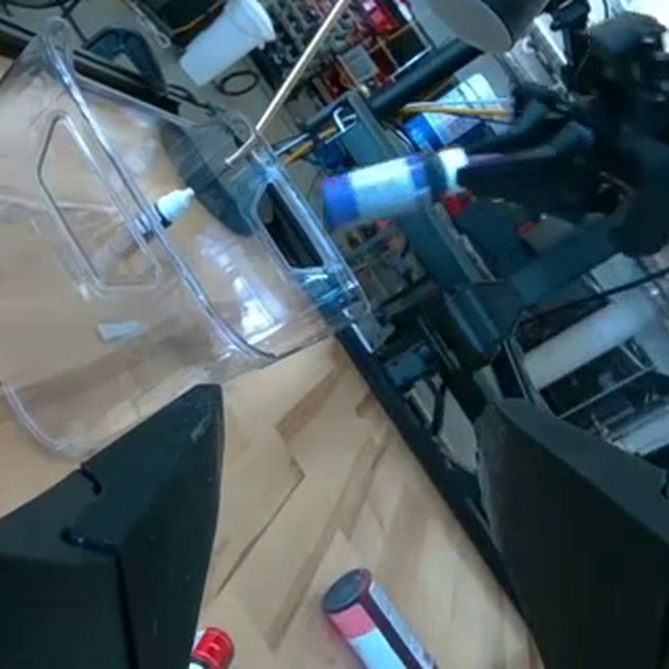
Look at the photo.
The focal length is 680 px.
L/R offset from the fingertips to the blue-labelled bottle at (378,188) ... Right: 0.041m.
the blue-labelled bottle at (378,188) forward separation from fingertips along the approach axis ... 0.327m.
